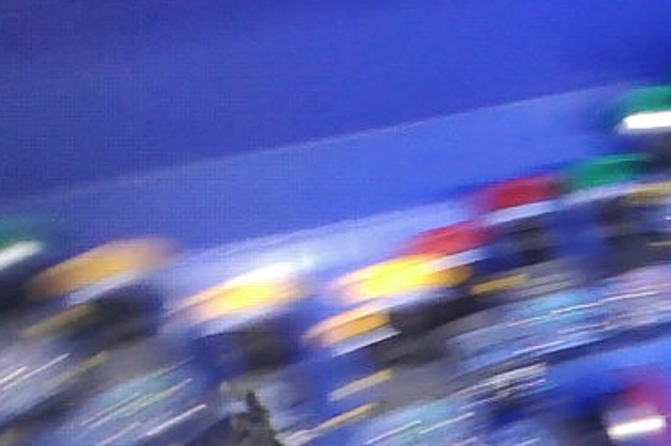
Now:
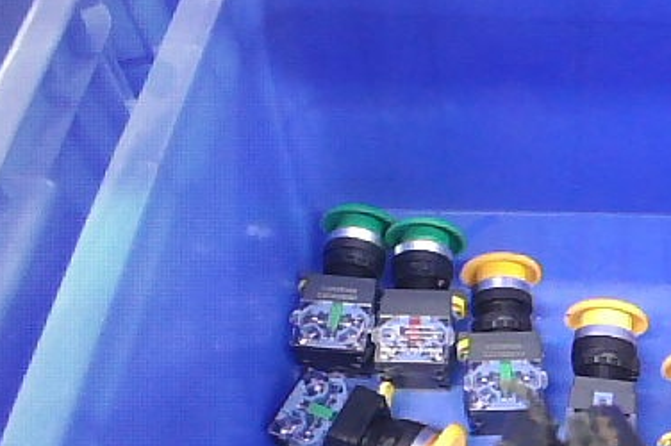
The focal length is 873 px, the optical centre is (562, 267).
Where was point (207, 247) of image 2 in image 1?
out of view
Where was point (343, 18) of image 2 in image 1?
out of view
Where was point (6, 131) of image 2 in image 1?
out of view
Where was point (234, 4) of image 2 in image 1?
out of view
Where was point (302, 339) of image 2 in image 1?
out of view
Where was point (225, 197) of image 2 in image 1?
out of view
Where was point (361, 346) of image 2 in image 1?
out of view
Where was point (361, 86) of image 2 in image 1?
out of view
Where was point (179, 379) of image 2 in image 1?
out of view
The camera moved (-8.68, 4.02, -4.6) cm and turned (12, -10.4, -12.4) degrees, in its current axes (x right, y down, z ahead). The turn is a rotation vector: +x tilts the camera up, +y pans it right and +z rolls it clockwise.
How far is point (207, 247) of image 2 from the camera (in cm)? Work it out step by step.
Match in image 1: out of view, so can't triangulate
Depth ≈ 30.7 cm
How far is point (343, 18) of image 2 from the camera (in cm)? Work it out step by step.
Match in image 1: out of view, so can't triangulate
Depth ≈ 35.6 cm
